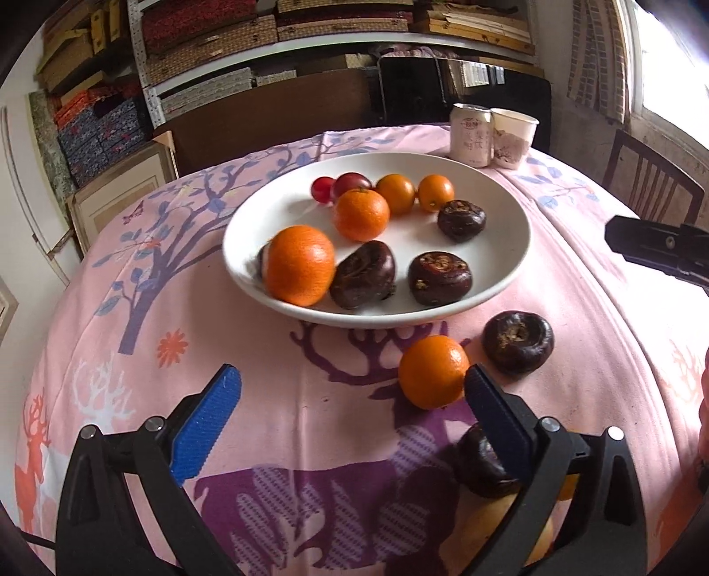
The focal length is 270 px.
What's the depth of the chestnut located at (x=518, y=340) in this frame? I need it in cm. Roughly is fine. Roughly 13 centimeters.
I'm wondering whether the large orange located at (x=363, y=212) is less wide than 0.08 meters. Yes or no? Yes.
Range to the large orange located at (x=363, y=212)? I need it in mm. Roughly 197 millimeters.
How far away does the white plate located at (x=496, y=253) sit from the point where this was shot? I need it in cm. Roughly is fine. Roughly 19 centimeters.
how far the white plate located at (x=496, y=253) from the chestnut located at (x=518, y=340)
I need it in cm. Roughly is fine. Roughly 9 centimeters.
